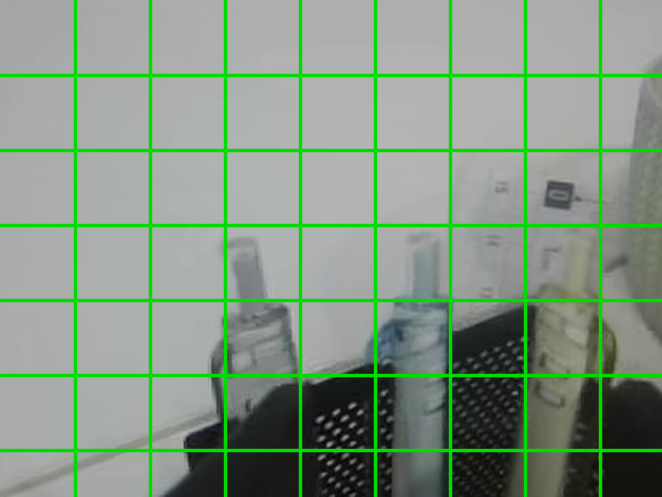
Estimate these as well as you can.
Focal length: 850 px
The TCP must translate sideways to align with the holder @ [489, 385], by 0.006 metres right.
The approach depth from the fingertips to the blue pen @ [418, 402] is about 0.030 metres.
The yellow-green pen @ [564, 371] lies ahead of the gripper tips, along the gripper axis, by 0.027 metres.
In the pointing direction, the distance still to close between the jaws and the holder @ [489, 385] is 0.044 metres.
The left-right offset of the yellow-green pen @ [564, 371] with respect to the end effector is 0.018 metres right.
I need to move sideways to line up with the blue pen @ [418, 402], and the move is 0.008 metres left.
